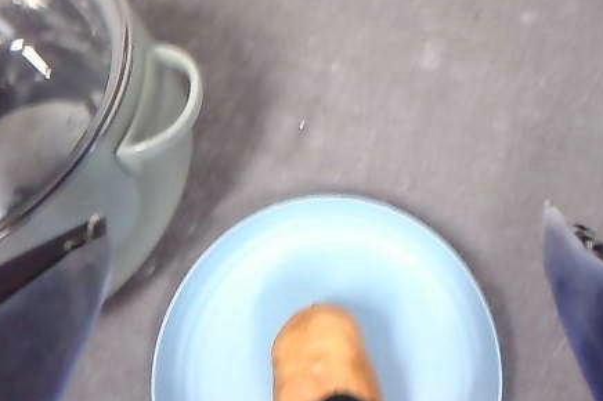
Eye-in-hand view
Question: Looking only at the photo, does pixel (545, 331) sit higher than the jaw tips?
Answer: no

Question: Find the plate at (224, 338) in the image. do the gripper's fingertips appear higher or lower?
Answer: higher

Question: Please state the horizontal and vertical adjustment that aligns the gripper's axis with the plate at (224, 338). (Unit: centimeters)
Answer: left by 6.6; down by 19.7

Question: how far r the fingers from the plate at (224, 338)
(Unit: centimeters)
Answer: 28.5

